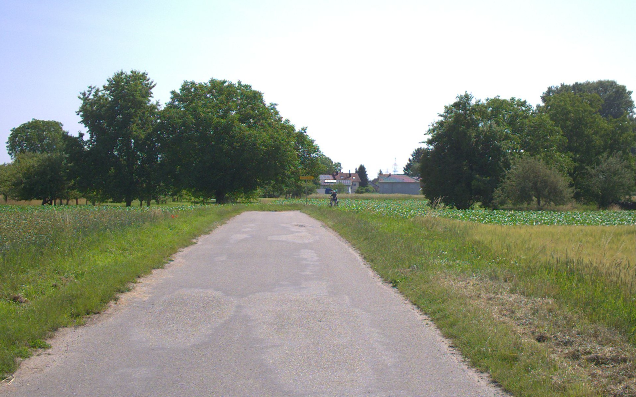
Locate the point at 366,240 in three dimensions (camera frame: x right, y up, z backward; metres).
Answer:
(1.16, -1.04, -26.07)

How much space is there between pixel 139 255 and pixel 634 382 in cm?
1410

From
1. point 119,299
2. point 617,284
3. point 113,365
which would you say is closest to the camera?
point 113,365

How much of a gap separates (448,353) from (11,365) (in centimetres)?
373

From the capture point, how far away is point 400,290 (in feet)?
51.1

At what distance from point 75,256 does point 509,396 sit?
12.6 metres

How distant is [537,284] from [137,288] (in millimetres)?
5348

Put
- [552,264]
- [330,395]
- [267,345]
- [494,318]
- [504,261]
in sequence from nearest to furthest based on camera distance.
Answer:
[330,395] → [267,345] → [494,318] → [552,264] → [504,261]

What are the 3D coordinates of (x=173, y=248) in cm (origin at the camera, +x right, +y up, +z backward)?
(-289, -109, -2304)

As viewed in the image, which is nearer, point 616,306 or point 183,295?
point 616,306

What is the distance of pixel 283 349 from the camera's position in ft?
32.6

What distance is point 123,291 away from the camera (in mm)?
14549

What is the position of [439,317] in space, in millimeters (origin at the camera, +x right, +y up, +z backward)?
(1334, -1322, -12251)

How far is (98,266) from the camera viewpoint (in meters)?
17.6

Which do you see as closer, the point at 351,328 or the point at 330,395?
the point at 330,395

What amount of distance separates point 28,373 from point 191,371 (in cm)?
129

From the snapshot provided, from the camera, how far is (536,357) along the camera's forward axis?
29.8 feet

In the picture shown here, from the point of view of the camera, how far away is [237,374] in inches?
340

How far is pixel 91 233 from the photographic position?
932 inches

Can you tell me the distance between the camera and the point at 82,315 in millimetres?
12811

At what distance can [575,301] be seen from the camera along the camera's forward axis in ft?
40.6

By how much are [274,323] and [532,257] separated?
6.76 metres

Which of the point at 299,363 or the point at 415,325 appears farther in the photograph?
the point at 415,325
